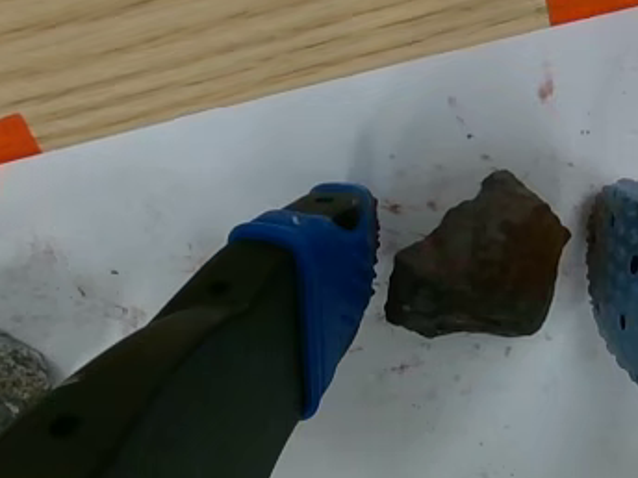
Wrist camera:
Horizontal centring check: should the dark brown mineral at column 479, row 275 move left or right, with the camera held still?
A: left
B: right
A
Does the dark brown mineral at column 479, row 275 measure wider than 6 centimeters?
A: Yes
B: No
B
